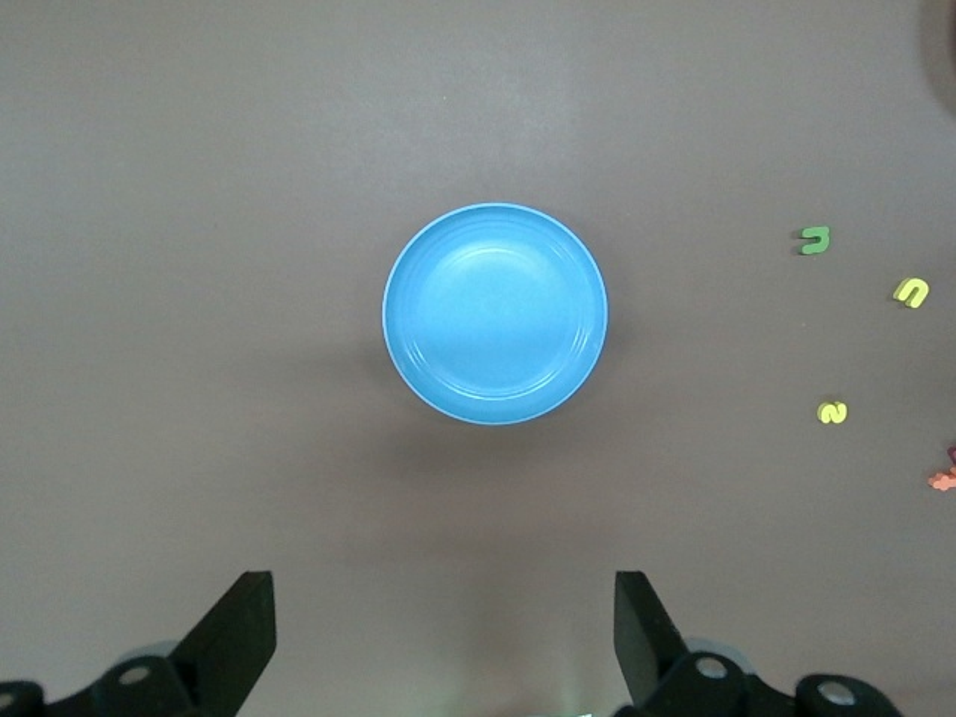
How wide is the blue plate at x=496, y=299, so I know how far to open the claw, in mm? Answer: 197 millimeters.
